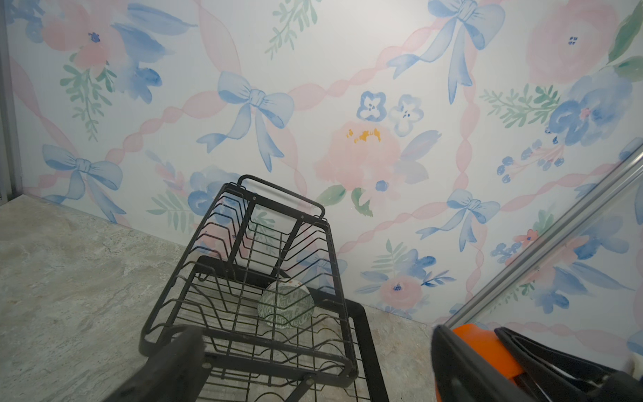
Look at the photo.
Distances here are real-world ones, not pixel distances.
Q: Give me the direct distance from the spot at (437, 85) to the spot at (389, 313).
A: 601 mm
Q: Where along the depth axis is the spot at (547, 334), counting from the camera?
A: 583 mm
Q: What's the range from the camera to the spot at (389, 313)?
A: 732 mm
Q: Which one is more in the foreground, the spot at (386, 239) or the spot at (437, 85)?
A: the spot at (437, 85)
